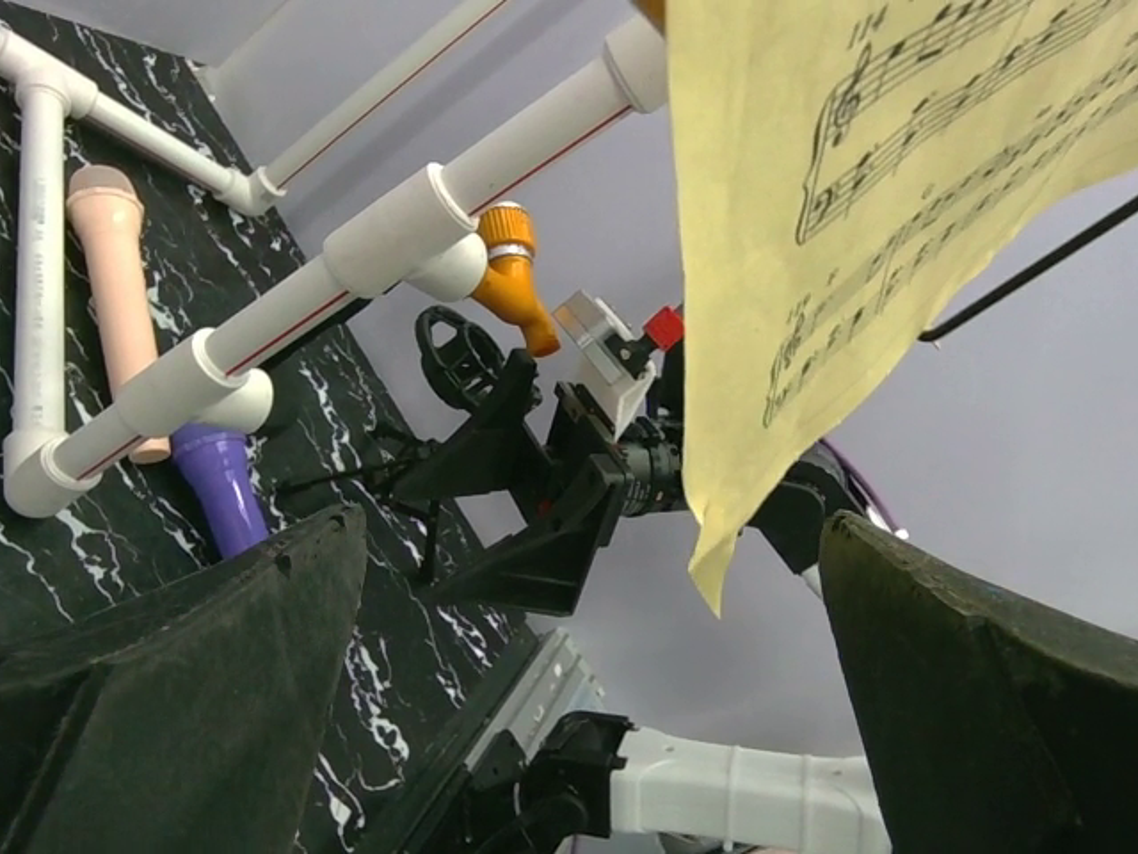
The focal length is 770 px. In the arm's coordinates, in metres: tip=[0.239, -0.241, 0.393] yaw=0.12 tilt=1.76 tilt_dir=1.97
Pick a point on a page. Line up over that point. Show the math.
Page: pixel (889, 123)
Where the gripper would land: (589, 525)
Error right in the image ~ -0.043 m (as if seen from straight overhead; perspective puts the point's pixel right of the landing spot)
Error up in the image ~ -0.023 m (as if seen from straight overhead; perspective puts the point's pixel above the landing spot)
Image right, in the arm's axes = (cos(yaw), sin(yaw)) = (cos(0.12), sin(0.12)) = (0.993, 0.120)
Image up, in the arm's axes = (-sin(yaw), cos(yaw)) = (-0.120, 0.993)
Move = error right * image right + error up * image up = -0.043 * (0.993, 0.120) + (-0.023) * (-0.120, 0.993) = (-0.040, -0.028) m
Target = tip + move = (0.239, -0.241) + (-0.040, -0.028) = (0.199, -0.269) m
Distance to move = sqrt((-0.040)**2 + (-0.028)**2) = 0.049 m
Lined up already (within 0.02 m)? 0.049 >= 0.02, so no
